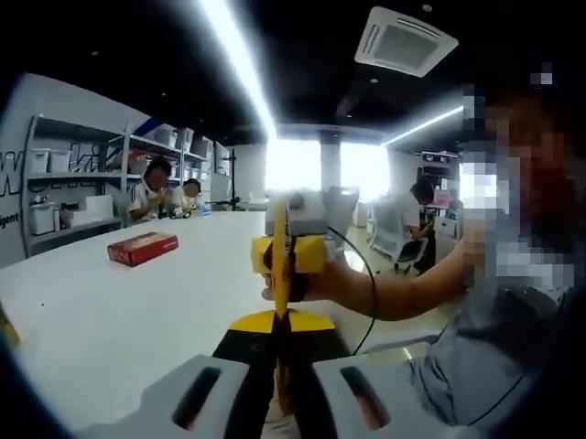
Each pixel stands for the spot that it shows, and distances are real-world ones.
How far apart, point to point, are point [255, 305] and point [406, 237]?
1.67 m
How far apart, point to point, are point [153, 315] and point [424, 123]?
4.86 m
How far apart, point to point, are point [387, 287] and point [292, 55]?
2.88 m
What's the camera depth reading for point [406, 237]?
1.54 m
